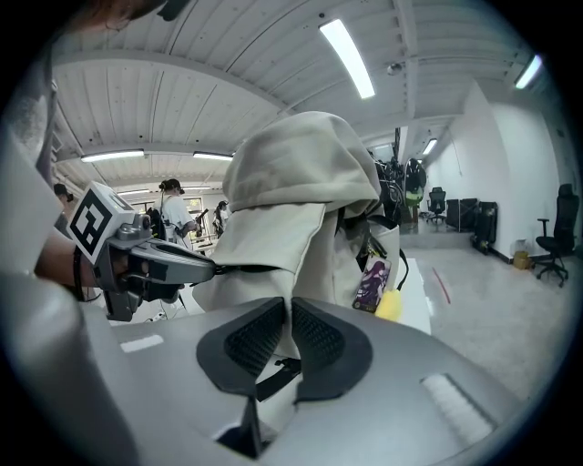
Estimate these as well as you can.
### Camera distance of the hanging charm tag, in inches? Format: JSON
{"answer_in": 7.5}

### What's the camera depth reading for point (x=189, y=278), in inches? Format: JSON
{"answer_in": 5.2}

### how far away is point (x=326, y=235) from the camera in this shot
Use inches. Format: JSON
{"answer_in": 6.8}

